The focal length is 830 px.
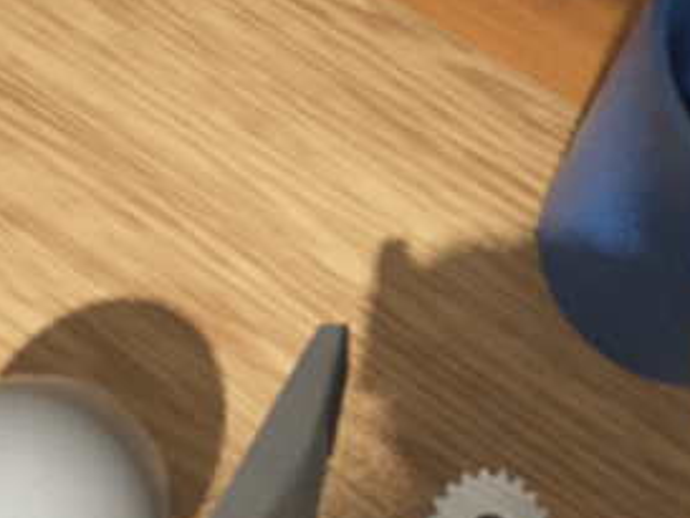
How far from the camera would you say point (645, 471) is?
21.1 centimetres

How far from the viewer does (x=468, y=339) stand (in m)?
0.222

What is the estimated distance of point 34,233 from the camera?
0.231 m

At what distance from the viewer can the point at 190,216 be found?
0.765ft

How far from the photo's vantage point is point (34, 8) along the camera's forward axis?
25.6cm

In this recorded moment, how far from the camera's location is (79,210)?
0.233m

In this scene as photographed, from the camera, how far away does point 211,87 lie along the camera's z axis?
0.813ft

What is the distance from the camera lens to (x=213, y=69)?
0.250m
